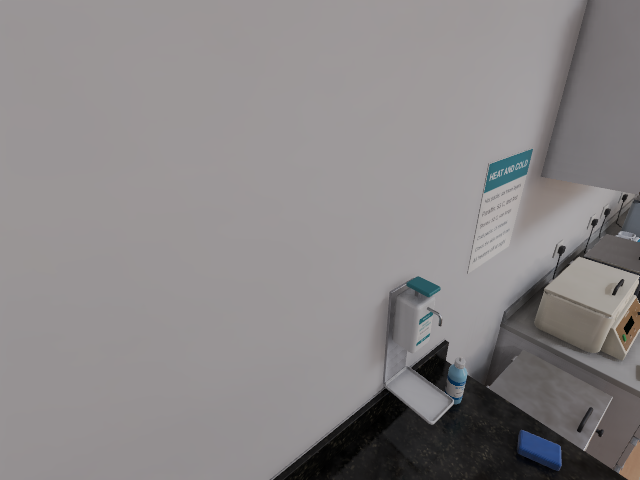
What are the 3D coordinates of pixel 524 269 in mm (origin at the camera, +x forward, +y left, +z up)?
(1561, -941, -136)

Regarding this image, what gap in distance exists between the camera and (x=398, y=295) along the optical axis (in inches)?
34.68

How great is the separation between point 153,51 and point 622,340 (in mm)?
1814

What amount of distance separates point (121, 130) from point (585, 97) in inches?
53.55

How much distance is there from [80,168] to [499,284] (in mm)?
1470

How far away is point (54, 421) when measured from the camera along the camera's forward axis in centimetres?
45.2

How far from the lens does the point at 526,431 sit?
0.97 meters

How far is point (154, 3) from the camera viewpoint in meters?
0.37

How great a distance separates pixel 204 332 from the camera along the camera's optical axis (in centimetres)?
55.7

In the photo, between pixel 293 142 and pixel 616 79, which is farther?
pixel 616 79

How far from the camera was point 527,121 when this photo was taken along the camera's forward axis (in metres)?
1.06

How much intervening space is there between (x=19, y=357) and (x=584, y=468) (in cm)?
126.7

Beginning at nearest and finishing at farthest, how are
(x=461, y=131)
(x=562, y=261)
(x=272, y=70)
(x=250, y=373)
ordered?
(x=272, y=70), (x=250, y=373), (x=461, y=131), (x=562, y=261)

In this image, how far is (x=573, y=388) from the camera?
1304 mm

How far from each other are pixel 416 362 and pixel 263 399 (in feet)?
2.02

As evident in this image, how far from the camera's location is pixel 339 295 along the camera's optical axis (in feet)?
2.47

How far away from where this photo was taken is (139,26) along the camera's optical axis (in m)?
0.37

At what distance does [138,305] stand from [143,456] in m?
0.29

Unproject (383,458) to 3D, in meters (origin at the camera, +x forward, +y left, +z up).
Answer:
(0.945, -0.177, -0.609)

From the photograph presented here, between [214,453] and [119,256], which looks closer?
[119,256]

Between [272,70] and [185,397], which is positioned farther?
[185,397]

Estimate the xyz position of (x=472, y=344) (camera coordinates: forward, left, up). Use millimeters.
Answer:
(1448, -651, -446)

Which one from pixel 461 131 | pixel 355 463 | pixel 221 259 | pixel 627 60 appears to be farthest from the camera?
pixel 627 60
